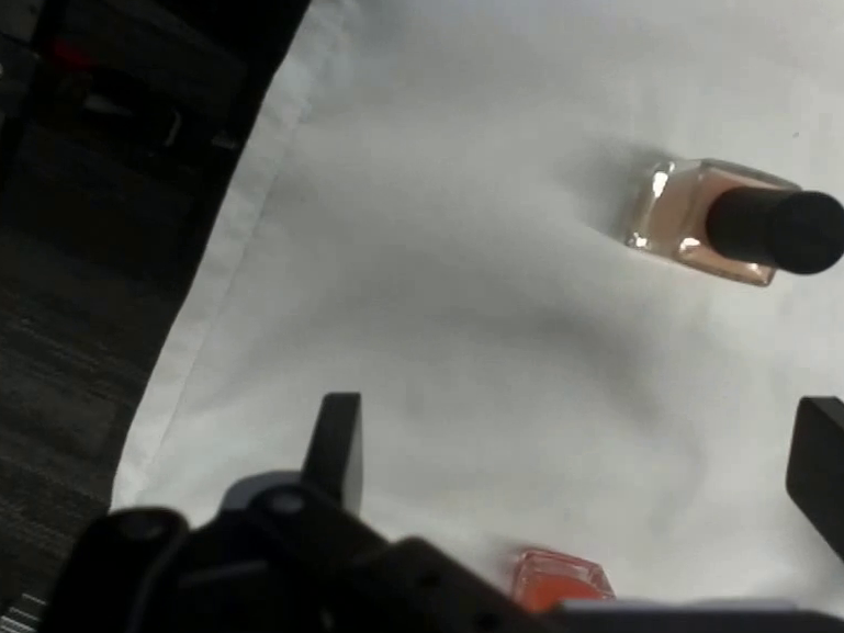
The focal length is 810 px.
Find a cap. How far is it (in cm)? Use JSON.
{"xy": [777, 227], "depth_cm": 16.2}
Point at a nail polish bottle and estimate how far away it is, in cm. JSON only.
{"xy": [728, 219], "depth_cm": 18.2}
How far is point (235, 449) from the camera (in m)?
0.246
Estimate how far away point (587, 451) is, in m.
0.248
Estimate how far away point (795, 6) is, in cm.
22.8
